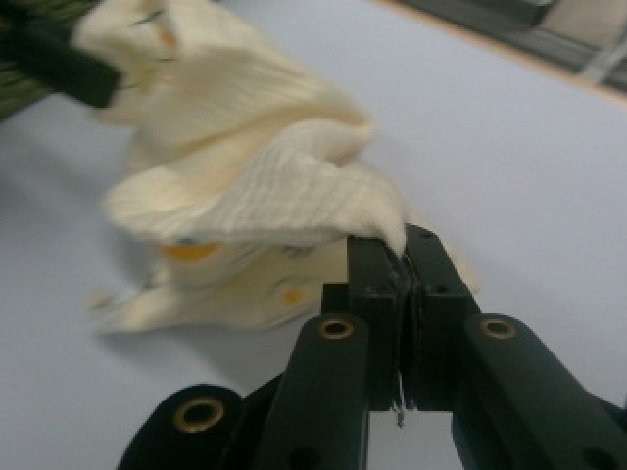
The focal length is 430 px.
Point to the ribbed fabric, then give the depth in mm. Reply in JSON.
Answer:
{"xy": [261, 185], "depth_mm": 161}

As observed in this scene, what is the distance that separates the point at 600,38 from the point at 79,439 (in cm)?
169.4

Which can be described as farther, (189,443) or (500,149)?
(500,149)

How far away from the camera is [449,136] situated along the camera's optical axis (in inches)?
11.31

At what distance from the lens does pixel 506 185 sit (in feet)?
0.851

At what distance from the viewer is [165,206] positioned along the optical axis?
0.192 meters

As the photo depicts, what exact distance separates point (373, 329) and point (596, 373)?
174 millimetres

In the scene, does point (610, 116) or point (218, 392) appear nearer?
point (218, 392)

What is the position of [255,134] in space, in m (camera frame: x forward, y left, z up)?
(0.204, 0.027, 0.048)

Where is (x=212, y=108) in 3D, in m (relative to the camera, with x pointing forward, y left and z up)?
(0.201, 0.046, 0.058)

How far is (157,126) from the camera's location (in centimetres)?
20.3

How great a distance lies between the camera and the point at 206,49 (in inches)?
7.48

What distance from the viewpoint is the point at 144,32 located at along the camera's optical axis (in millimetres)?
198

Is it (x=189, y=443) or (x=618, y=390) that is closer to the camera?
(x=189, y=443)

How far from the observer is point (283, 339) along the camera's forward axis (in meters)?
0.219

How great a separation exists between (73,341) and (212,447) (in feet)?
0.679

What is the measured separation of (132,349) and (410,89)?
254 millimetres

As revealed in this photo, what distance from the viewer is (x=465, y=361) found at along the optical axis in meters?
0.070
